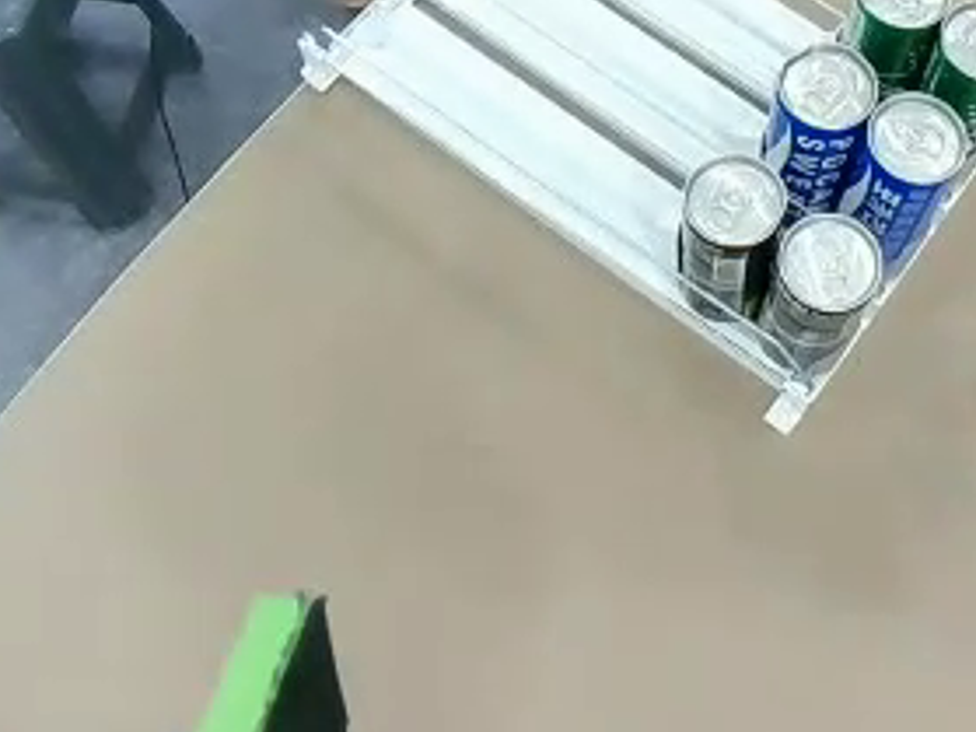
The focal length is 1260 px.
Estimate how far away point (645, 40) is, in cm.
79.9
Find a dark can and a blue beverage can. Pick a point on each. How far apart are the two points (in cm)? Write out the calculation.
Dark can: at (732, 197), depth ≈ 62.5 cm
Blue beverage can: at (827, 85), depth ≈ 63.4 cm
Difference across the image ≈ 7.5 cm
Depth difference = 63.4 − 62.5 = 0.9 cm
Total distance = √(difference across the image² + depth difference²) = √(7.5² + 0.9²) = 7.6 cm
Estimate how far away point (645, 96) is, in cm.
78.3
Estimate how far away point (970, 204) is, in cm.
77.0
